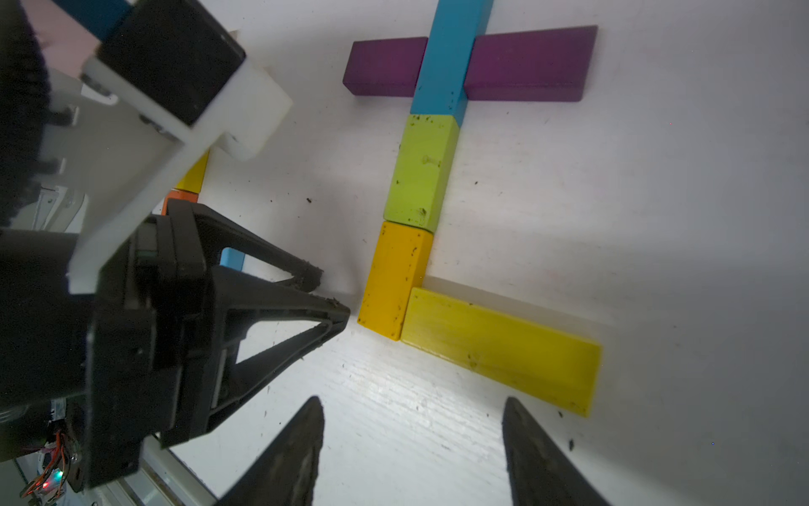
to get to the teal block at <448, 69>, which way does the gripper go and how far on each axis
0.023 m to the right, 0.102 m up and 0.127 m forward.

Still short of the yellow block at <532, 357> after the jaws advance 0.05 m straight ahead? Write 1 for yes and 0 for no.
0

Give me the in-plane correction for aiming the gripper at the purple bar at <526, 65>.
0.060 m to the right and 0.102 m up to line up with the purple bar at <526, 65>.

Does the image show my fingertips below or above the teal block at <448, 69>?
The fingertips appear below the teal block at <448, 69> in the image.

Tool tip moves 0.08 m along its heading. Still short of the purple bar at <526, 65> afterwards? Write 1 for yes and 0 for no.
1

